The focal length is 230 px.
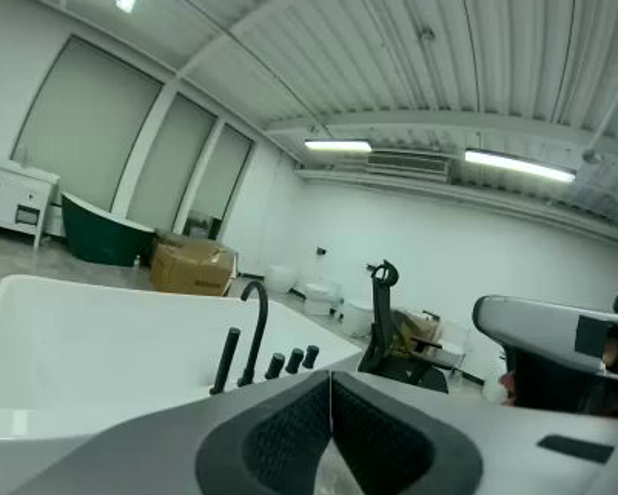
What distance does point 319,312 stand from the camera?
397.1 centimetres

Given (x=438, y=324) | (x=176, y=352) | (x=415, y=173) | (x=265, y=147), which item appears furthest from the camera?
(x=265, y=147)

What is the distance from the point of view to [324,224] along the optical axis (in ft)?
15.728

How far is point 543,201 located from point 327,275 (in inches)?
152.70

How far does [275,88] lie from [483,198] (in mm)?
3376

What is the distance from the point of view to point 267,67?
7.635 ft

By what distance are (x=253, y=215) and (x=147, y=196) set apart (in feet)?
6.561

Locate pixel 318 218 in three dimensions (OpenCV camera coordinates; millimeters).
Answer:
(191, -624, 4919)

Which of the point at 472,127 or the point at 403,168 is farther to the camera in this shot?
the point at 403,168

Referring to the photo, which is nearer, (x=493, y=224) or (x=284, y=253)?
(x=493, y=224)

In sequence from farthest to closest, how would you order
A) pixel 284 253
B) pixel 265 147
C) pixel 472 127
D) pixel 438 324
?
pixel 284 253, pixel 265 147, pixel 438 324, pixel 472 127

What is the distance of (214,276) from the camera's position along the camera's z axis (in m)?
2.687

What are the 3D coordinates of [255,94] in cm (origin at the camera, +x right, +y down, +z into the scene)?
(-88.0, -240.5, 331.8)

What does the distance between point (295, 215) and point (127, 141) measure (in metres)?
3.526

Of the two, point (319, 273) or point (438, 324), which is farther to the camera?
point (319, 273)

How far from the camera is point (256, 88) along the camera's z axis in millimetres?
3141

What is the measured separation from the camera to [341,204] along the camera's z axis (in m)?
4.665

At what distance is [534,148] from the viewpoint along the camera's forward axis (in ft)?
6.138

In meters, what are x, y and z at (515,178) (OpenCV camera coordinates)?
(2.919, -1.040, 2.549)

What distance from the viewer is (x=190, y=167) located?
365.2 centimetres

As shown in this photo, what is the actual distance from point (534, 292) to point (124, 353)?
4294mm

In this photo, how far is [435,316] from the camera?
3.050 metres

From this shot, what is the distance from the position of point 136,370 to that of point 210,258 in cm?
182.3
